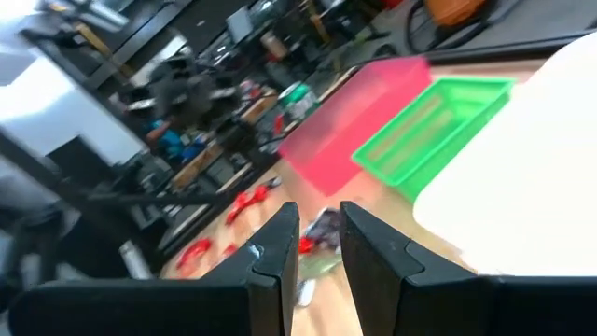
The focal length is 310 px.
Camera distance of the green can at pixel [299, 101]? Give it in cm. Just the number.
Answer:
62.1
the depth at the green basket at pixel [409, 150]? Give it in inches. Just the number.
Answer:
15.3
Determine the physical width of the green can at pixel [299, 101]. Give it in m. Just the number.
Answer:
0.069
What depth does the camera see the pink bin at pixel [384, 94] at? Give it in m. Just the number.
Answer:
0.437
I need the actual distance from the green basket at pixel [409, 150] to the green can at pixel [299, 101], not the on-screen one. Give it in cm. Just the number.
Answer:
29.3
